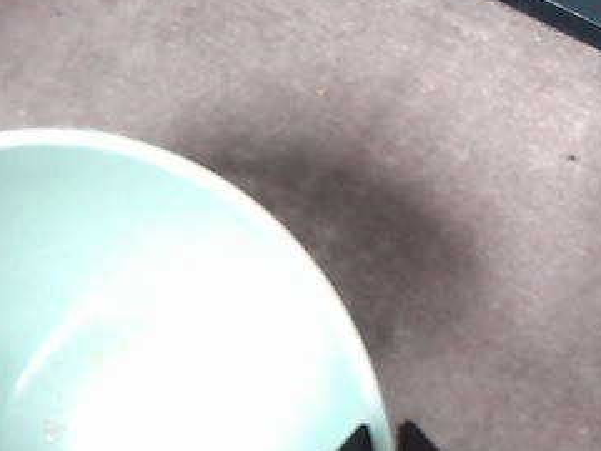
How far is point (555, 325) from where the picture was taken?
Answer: 15.8 cm.
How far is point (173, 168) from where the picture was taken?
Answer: 12.3 cm.
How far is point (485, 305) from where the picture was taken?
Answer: 16.3 cm.
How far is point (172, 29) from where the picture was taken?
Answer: 19.2 cm.
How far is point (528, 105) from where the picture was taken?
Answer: 16.8 cm.
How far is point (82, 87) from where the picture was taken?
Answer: 19.5 cm.
